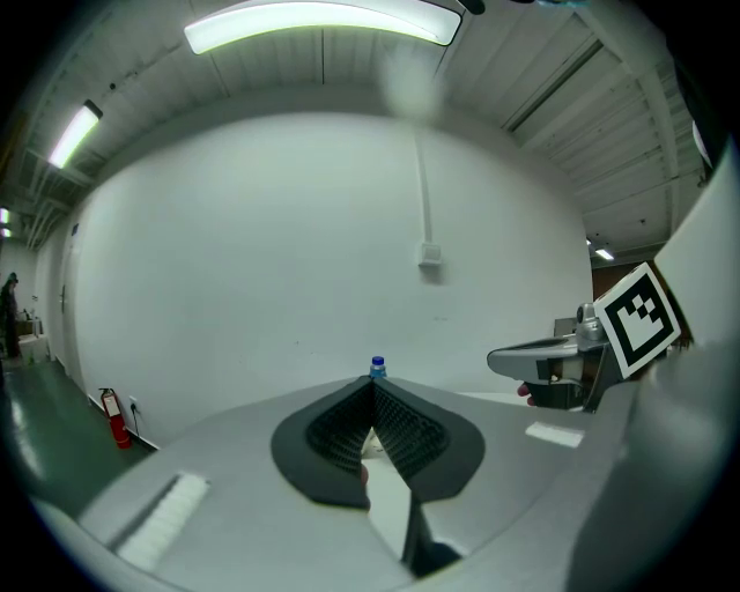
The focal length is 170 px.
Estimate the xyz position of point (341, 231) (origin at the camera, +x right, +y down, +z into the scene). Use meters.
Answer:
(-0.126, -0.262, 0.709)

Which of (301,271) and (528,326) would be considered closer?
(301,271)

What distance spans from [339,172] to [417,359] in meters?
0.93

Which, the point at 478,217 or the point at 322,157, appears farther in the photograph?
the point at 478,217

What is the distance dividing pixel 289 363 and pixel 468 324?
82.2 cm

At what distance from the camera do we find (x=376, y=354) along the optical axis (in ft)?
2.29

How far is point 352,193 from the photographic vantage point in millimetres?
726

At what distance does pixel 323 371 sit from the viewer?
66.3 centimetres

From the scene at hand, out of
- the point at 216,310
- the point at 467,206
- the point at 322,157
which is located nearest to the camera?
the point at 216,310

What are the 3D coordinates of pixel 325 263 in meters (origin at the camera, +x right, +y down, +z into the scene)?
(-0.188, -0.125, 0.693)

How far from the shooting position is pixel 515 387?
793mm

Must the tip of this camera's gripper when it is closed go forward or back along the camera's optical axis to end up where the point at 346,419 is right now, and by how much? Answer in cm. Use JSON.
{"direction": "back", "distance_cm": 3.0}

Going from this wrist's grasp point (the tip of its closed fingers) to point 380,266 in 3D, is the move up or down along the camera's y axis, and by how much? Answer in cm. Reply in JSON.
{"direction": "up", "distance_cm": 16.7}

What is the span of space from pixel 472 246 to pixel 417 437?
3.064 feet

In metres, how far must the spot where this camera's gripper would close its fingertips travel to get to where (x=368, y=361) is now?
0.62

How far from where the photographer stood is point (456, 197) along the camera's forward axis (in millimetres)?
807

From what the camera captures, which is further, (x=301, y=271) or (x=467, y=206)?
(x=467, y=206)

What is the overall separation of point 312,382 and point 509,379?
3.446ft

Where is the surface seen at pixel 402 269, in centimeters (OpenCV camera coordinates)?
(13.5, -10.2, 73.6)

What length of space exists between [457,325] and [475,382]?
1.078 ft

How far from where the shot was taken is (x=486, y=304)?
0.79 m

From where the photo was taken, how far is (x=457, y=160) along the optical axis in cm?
83.3

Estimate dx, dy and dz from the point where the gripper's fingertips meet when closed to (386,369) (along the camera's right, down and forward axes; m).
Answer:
(0.056, 0.266, 0.588)

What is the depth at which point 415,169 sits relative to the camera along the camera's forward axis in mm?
782

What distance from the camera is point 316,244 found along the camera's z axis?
0.69m

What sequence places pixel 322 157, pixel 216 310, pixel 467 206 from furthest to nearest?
pixel 467 206 > pixel 322 157 > pixel 216 310

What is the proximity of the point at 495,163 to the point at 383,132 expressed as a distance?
800 millimetres
